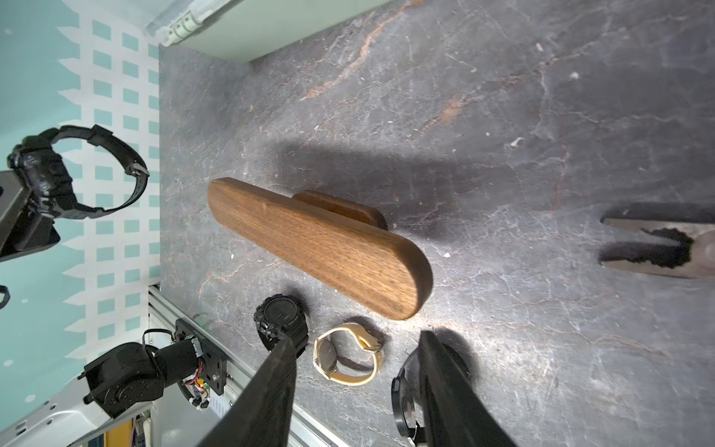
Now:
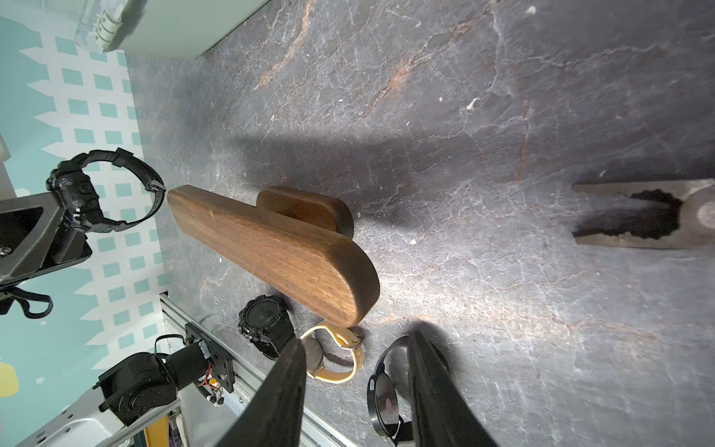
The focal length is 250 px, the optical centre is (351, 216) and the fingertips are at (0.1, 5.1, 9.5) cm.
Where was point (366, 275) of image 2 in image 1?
[427, 273]
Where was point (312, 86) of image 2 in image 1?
[363, 106]
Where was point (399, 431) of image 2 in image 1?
[416, 434]
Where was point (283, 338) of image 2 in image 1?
[298, 338]
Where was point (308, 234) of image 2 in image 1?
[372, 233]
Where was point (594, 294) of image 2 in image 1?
[612, 313]
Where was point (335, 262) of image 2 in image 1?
[403, 258]
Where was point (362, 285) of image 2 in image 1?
[424, 281]
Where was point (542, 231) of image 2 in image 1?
[570, 256]
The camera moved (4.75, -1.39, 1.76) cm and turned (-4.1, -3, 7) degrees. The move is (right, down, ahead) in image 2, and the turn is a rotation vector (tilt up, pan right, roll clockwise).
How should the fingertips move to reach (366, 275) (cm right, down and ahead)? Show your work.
Match in image 1: (427, 273)
Lens distortion: small
With the camera's turn undone = (427, 273) rotated by (4.1, 3, -7) degrees = (446, 245)
Parallax in x = 446 - 366 = 80 px
Pixels from centre = 446 - 351 = 95 px
Depth = (focal length · move right - pixels from centre · move ahead) / parallax = (250 · 4.75 - 95 · 1.76) / 80 = (1187.5 - 167.2) / 80 = 1020.3 / 80 = 12.8 cm
Right of the camera ≈ 0.8 cm
Down from the camera ≈ 2.8 cm
From the fingertips = (right, down, depth) - fingertips = (0.8, 2.8, 12.8) - (0.1, 5.1, 9.5) = (0.7, -2.3, 3.3) cm
Between the fingers? no
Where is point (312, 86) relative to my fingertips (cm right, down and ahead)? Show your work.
Match in image 1: (363, 106)
Lens distortion: small
With the camera's turn undone = (363, 106) rotated by (4.1, 3, -7) degrees = (362, 82)
Parallax in x = 362 - 312 = 50 px
Pixels from centre = 362 - 351 = 11 px
Depth = (focal length · move right - pixels from centre · move ahead) / parallax = (250 · 4.75 - 11 · 1.76) / 50 = (1187.5 - 19.36) / 50 = 1168.14 / 50 = 23.4 cm
Right of the camera ≈ -3.6 cm
Down from the camera ≈ -11.3 cm
From the fingertips = (right, down, depth) - fingertips = (-3.6, -11.3, 23.4) - (0.1, 5.1, 9.5) = (-3.7, -16.4, 13.9) cm
Between the fingers? no
